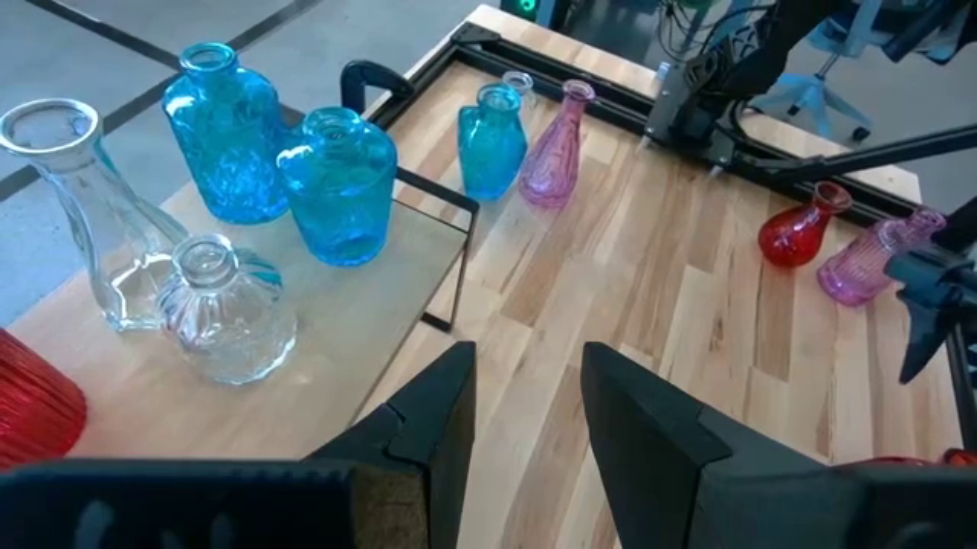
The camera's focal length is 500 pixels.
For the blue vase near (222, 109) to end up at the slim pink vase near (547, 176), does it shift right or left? right
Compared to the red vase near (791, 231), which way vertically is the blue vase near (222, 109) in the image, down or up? up
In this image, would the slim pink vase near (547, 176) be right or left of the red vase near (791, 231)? left
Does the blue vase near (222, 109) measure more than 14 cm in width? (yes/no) No.
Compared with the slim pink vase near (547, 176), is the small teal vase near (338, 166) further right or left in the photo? left
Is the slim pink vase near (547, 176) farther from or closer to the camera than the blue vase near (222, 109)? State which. farther
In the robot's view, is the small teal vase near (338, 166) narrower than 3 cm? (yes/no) No.
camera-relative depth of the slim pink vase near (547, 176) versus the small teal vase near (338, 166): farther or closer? farther
